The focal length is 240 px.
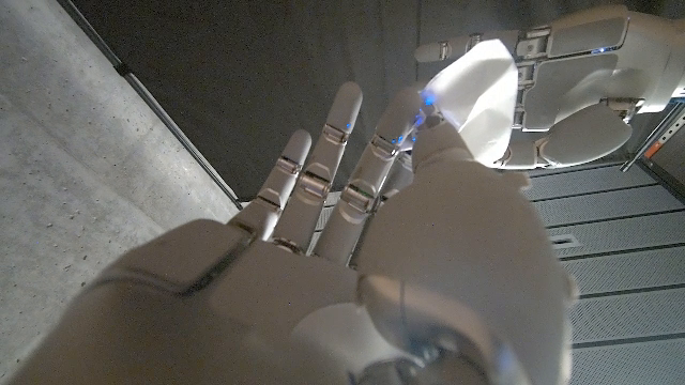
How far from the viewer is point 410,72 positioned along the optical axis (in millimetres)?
628

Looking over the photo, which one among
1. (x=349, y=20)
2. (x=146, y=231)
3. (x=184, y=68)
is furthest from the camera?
(x=146, y=231)

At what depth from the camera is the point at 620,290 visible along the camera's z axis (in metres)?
1.21

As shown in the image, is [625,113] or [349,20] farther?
[349,20]

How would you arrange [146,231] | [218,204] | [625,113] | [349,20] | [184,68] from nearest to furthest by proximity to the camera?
[625,113]
[349,20]
[184,68]
[146,231]
[218,204]

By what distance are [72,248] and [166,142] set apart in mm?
411

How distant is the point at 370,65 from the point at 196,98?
50.1 centimetres

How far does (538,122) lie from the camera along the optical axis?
0.23m

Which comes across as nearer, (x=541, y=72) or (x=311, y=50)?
(x=541, y=72)

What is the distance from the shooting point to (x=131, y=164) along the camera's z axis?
0.69m

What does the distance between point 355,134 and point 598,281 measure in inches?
58.91

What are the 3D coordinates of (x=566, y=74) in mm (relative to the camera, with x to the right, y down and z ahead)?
(186, -99, 201)

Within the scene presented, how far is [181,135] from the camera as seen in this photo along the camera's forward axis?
777 millimetres

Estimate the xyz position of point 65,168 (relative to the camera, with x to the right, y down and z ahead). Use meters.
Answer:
(-0.638, -0.068, 0.540)

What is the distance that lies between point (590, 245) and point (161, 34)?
206.1 cm

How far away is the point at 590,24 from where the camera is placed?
0.18 meters

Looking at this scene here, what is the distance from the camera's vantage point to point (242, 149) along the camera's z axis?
0.82m

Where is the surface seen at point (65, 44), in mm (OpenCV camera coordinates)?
(-665, -343, 564)

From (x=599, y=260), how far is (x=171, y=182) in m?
2.08

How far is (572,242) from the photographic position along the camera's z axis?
136.8 centimetres

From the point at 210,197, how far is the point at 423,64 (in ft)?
3.13

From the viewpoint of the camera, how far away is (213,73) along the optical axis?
62.9 centimetres

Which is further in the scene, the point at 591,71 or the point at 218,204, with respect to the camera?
the point at 218,204
